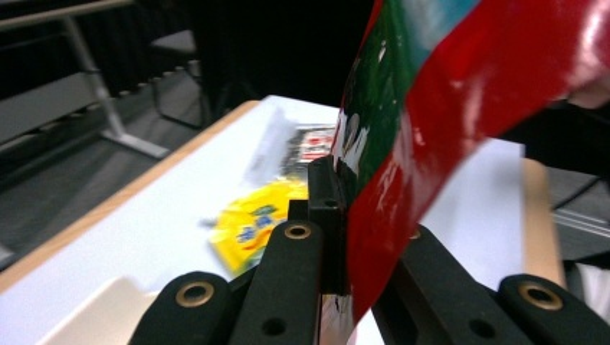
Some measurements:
(1) What's the depth of the spot at <3, 112> in this frame (centimetres)? Format: JSON
Solution: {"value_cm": 131.3}
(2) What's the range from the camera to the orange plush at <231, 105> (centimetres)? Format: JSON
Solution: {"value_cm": null}
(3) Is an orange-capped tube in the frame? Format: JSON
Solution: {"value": false}
(4) Of the spot at <577, 203> and the spot at <97, 166>, which sits deeper in the scene? Format: JSON
Solution: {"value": "spot at <97, 166>"}
